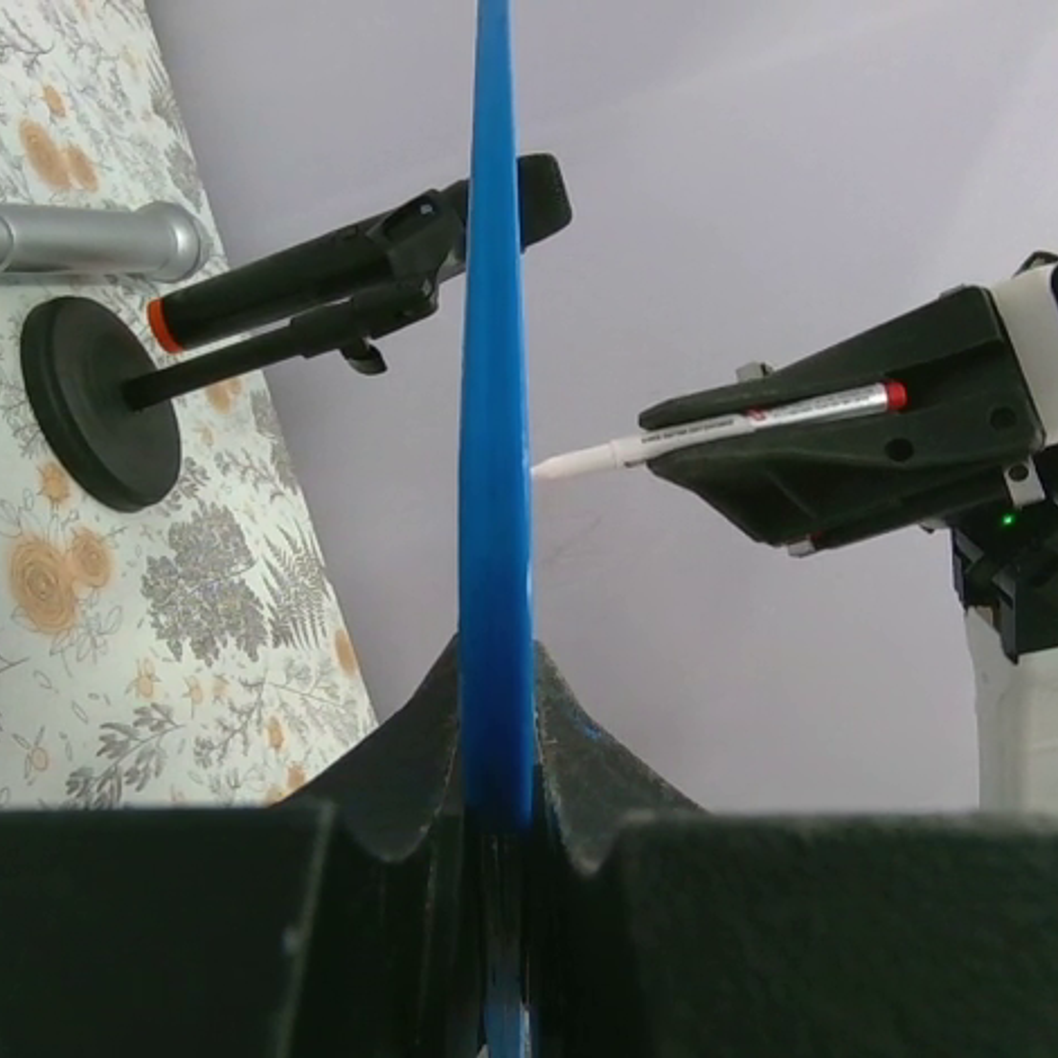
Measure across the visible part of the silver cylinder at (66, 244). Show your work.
Physical size ≈ 3.2 cm
Endpoints: (66, 208), (66, 273)
Apparent size = 273 - 208 = 65 px
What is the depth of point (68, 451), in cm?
41.9
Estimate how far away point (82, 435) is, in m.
0.420
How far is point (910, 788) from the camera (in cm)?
80.2
